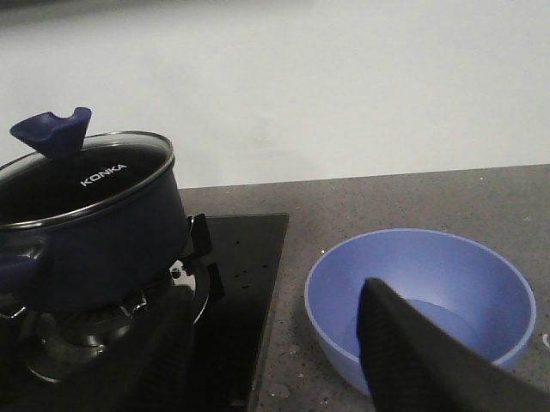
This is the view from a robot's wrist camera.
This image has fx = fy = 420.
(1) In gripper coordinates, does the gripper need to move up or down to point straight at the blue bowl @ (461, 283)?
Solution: Down
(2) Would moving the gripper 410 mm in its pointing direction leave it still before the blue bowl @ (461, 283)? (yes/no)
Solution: No
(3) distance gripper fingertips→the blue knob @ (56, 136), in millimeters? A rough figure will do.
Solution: 280 mm
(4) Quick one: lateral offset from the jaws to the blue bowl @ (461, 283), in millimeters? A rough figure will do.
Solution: Right: 148 mm
